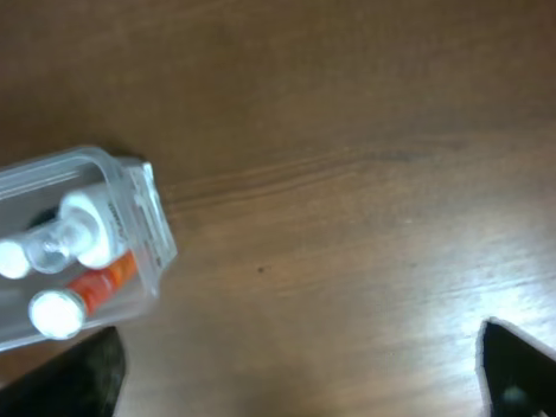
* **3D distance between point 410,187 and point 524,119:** 12.2 cm.
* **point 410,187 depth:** 37.1 cm.
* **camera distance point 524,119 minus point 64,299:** 9.3 cm.
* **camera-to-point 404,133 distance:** 36.2 cm.
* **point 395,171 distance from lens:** 36.9 cm.
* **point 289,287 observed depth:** 39.7 cm.
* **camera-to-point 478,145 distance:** 36.0 cm.
